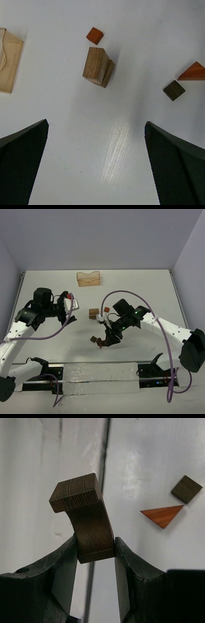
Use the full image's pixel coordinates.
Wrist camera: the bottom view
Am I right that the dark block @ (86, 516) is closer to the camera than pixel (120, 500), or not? yes
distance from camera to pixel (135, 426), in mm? 275
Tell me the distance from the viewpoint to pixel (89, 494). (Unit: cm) 10.5
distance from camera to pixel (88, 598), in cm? 30.6
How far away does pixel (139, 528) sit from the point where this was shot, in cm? 27.2
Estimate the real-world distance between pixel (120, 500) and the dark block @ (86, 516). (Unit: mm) 169
